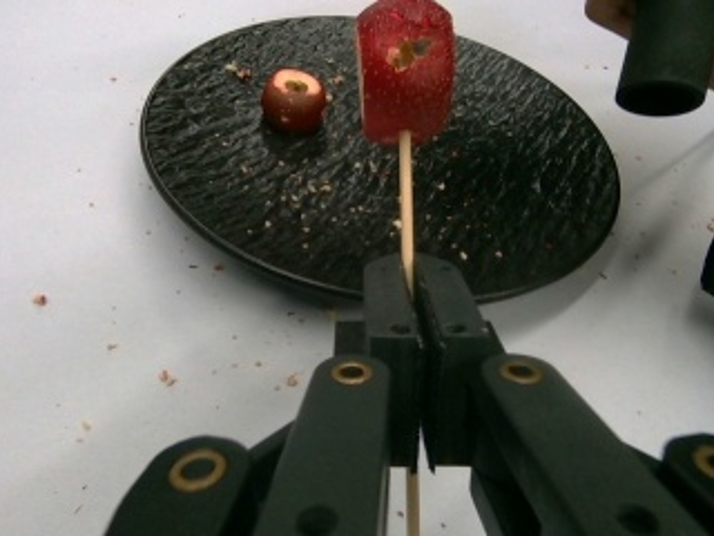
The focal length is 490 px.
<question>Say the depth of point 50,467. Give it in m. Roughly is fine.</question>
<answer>The depth is 0.13 meters.</answer>
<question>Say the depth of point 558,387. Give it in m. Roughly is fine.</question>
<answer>The depth is 0.07 meters.</answer>
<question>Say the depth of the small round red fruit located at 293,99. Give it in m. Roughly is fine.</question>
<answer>The depth is 0.22 meters.</answer>
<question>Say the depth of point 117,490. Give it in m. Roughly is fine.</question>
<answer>The depth is 0.13 meters.</answer>
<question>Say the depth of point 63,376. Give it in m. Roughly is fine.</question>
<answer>The depth is 0.15 meters.</answer>
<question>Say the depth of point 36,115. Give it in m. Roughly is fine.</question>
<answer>The depth is 0.23 meters.</answer>
